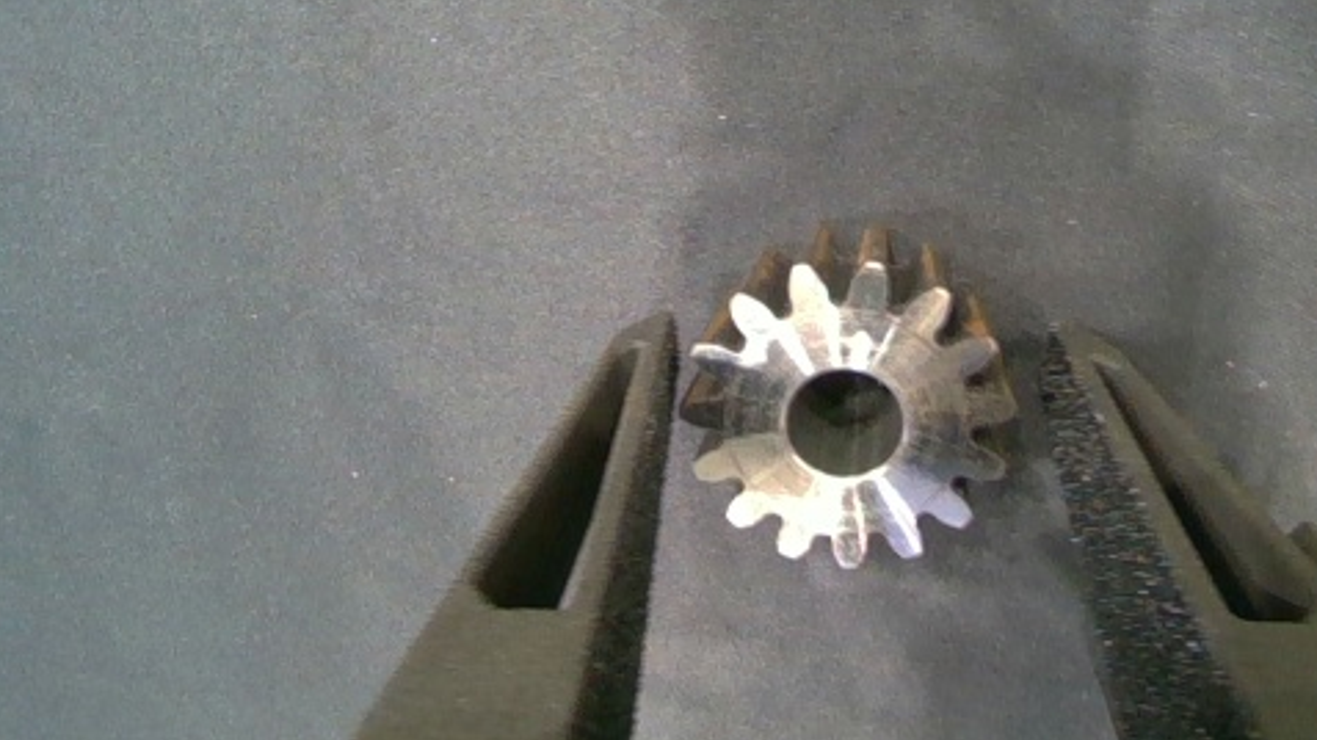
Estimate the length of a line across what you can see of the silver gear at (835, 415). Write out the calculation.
Real size ≈ 3.6 cm
Endpoints: (726, 418), (1005, 412)
Size in pixels = sqrt((1005 - 726)^2 + (418 - 412)^2) = 279 px
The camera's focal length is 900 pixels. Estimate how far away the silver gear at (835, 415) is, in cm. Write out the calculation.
Depth = focal length * real size / size in pixels = 900 * 3.6 / 279 = 11.6 cm
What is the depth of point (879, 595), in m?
0.154
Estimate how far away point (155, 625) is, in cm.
17.3
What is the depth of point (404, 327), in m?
0.146
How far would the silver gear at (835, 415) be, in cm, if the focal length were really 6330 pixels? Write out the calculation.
Depth = focal length * real size / size in pixels = 6330 * 3.6 / 279 = 81.7 cm
